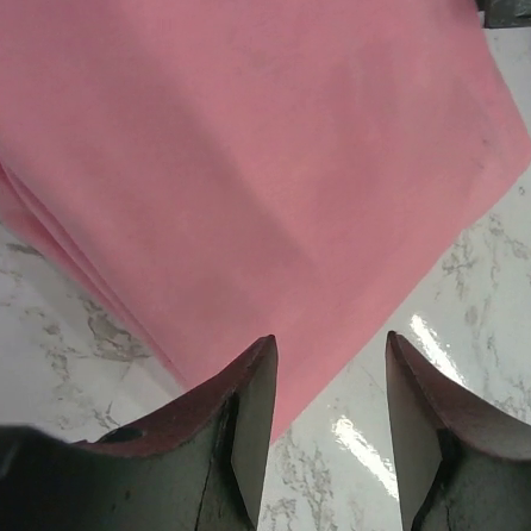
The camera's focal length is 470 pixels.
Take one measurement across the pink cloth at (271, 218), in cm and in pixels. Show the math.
Actual size: about 20.2 cm
Edges: (2, 218), (476, 218)
Apparent size = 476 - 2 = 474 px
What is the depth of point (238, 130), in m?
0.171
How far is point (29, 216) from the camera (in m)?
0.147
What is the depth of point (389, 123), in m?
0.206
